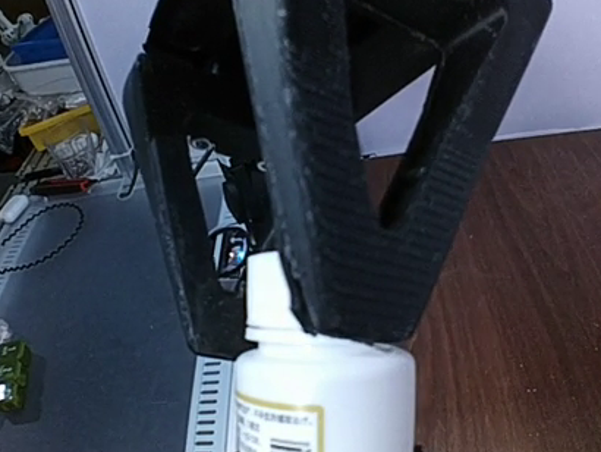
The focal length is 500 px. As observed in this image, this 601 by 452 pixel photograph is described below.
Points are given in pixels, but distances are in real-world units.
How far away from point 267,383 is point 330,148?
0.04 meters

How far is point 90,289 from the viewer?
1.981 feet

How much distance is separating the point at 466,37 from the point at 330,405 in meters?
0.07

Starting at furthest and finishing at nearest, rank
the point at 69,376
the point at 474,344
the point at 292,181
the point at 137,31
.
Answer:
the point at 137,31
the point at 69,376
the point at 474,344
the point at 292,181

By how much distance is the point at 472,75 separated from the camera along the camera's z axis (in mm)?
80

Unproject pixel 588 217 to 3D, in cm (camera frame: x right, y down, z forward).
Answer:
(34.7, -0.8, 53.2)

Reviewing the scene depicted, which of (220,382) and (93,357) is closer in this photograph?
(220,382)

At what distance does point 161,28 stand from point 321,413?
96 millimetres

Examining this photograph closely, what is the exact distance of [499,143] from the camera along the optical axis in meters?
0.67

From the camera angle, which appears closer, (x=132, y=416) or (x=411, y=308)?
(x=411, y=308)

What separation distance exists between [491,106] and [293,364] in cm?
5.4

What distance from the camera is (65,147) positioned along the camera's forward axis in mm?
829

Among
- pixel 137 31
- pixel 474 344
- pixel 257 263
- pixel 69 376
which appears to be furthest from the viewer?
pixel 137 31

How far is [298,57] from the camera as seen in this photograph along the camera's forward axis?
0.203 feet

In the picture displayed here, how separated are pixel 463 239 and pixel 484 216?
0.154ft

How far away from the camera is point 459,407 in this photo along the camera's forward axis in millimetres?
410

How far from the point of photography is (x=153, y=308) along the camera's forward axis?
560 millimetres

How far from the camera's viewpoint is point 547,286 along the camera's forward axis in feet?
1.57

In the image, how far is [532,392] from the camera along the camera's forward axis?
0.40 m

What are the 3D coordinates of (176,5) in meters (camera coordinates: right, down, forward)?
(-0.030, -0.052, 0.107)

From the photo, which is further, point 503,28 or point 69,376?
point 69,376

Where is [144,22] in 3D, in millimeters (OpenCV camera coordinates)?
(-214, -273, 615)

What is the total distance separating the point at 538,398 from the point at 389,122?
17.30 inches
